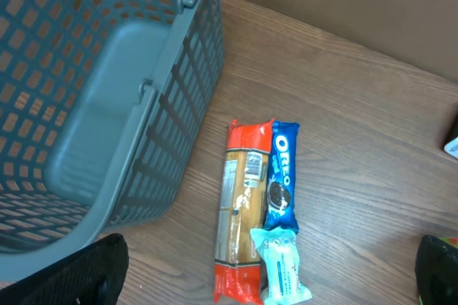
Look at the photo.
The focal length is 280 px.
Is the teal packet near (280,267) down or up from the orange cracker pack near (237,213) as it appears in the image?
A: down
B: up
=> A
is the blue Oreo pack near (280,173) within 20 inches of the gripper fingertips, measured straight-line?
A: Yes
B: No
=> A
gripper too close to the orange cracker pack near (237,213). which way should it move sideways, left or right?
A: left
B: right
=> B
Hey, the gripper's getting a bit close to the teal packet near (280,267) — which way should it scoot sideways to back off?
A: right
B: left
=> B
